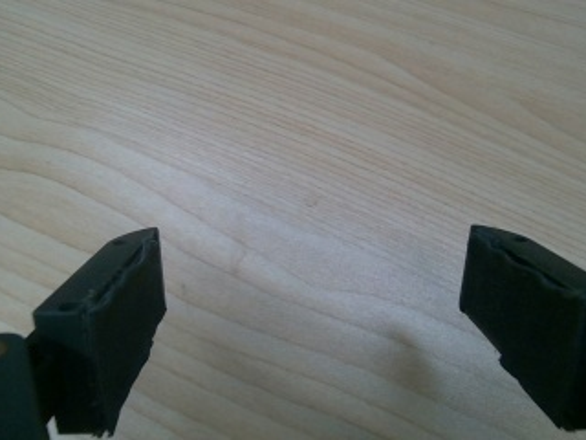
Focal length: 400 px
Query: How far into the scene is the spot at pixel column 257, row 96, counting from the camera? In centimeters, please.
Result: 16.7 cm.
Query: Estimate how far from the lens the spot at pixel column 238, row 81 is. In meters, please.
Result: 0.171 m.
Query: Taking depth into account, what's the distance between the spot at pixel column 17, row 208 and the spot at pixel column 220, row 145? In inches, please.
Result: 3.0 in.
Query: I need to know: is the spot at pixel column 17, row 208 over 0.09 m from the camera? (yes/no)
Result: Yes.
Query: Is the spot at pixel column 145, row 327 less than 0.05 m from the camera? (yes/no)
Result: No.
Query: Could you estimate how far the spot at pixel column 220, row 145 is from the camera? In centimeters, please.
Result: 15.3 cm.
